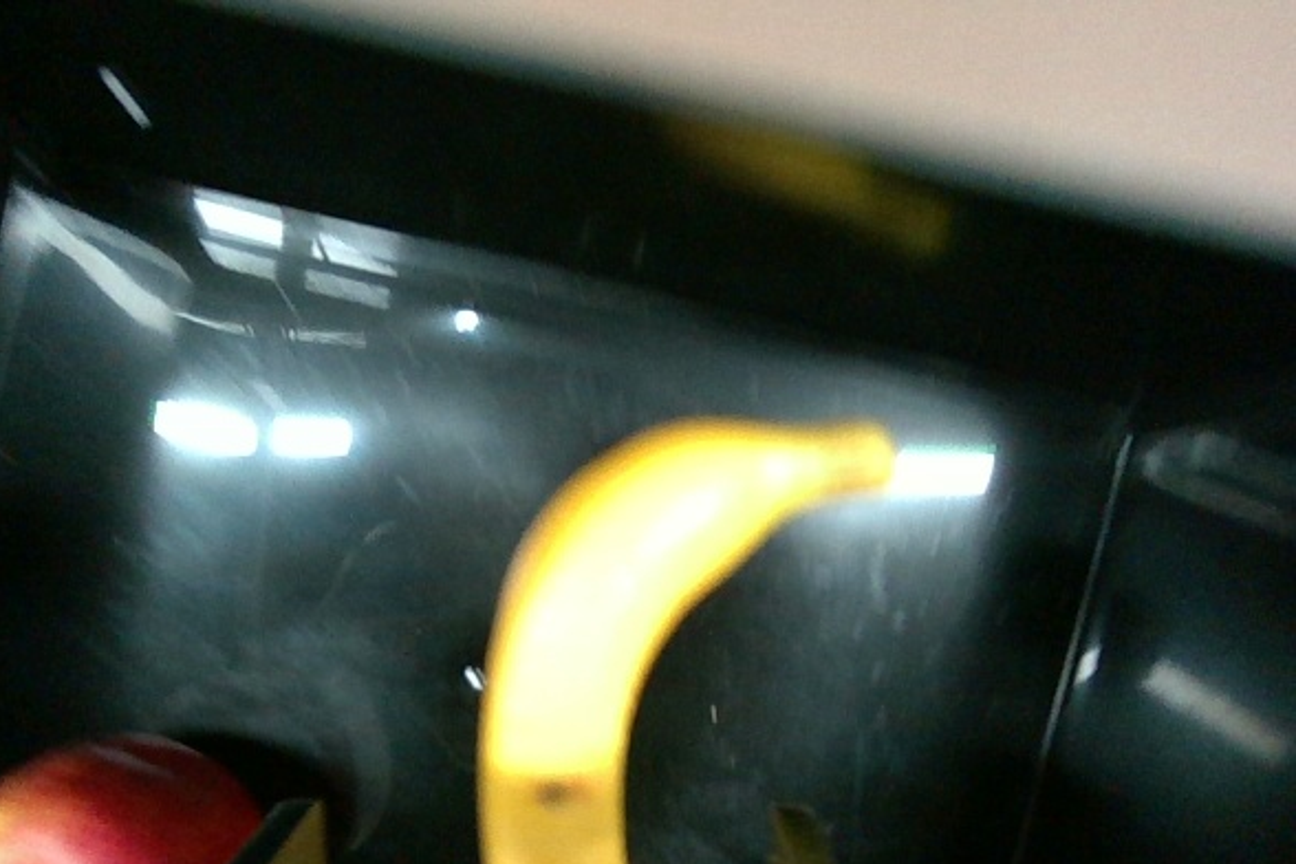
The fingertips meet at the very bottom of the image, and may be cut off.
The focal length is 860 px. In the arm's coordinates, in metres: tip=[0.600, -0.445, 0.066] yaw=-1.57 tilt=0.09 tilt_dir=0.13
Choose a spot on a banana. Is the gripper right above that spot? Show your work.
Banana: at (569, 730)
Going straight down, the gripper lands at: (544, 860)
Gap right in the image: about 0.006 m
Gap up in the image: about 0.025 m
Image right, in the arm's axes = (cos(yaw), sin(yaw)) = (cos(-1.57), sin(-1.57)) = (0.001, -1.000)
Image up, in the arm's axes = (-sin(yaw), cos(yaw)) = (1.000, 0.001)
Move = gap right * image right + gap up * image up = 0.006 * (0.001, -1.000) + 0.025 * (1.000, 0.001) = (0.025, -0.006) m
Goal = tip + move = (0.600, -0.445) + (0.025, -0.006) = (0.625, -0.451) m
Length of the move = sqrt(0.025^2 + (-0.006)^2) = 0.026 m
Lined up (within 0.02 m)? 0.026 >= 0.02, so no
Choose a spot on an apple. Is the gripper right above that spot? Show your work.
Apple: at (65, 847)
Going straight down, the gripper lands at: (544, 860)
Gap right in the image: about -0.094 m
Gap up in the image: about 0.004 m
Image right, in the arm's axes = (cos(yaw), sin(yaw)) = (cos(-1.57), sin(-1.57)) = (0.001, -1.000)
Image up, in the arm's axes = (-sin(yaw), cos(yaw)) = (1.000, 0.001)
Move = gap right * image right + gap up * image up = -0.094 * (0.001, -1.000) + 0.004 * (1.000, 0.001) = (0.004, 0.094) m
Goal = tip + move = (0.600, -0.445) + (0.004, 0.094) = (0.604, -0.351) m
Length of the move = sqrt(0.004^2 + 0.094^2) = 0.094 m
Lined up (within 0.02 m)? 0.094 >= 0.02, so no
